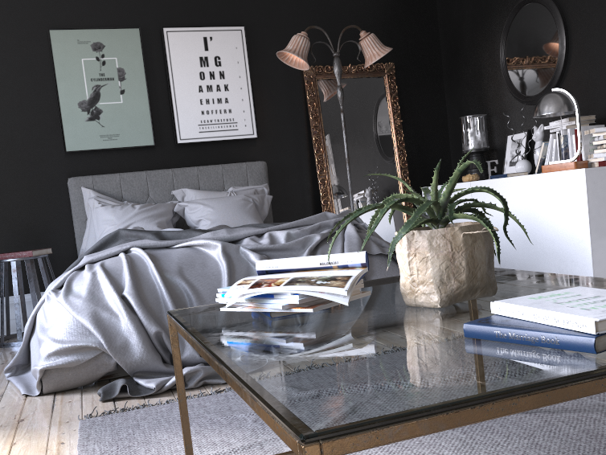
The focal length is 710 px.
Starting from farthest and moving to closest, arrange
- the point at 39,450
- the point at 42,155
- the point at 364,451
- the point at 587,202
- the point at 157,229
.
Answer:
1. the point at 42,155
2. the point at 157,229
3. the point at 587,202
4. the point at 39,450
5. the point at 364,451

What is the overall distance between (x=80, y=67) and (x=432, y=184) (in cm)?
541

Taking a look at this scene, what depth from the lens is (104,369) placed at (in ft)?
12.4

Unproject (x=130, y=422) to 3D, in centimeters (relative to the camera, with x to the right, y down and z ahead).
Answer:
(-74, 83, 306)

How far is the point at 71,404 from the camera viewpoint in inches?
139

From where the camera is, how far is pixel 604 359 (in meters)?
1.06

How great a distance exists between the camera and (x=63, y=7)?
6.49m

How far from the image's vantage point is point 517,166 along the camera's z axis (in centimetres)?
586

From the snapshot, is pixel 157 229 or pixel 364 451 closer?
pixel 364 451

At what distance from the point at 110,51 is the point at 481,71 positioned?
346 cm

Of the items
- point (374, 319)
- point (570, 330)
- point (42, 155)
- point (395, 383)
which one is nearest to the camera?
point (395, 383)

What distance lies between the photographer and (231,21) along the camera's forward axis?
6.93 meters

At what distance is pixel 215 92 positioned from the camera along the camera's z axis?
683cm

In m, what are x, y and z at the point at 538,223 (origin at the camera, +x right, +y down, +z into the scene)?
(1.74, -0.03, 5.19)

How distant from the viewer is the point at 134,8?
6668 mm

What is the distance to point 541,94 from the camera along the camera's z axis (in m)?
5.95

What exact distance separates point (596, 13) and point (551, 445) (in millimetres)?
4126

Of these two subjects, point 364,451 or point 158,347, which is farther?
point 158,347

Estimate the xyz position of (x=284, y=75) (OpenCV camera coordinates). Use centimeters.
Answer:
(-17, -148, 708)

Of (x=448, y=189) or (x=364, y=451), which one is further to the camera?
(x=364, y=451)

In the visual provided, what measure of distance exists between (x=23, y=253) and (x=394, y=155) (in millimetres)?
3634

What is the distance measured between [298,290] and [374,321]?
0.72 ft

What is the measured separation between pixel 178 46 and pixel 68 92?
1073 mm
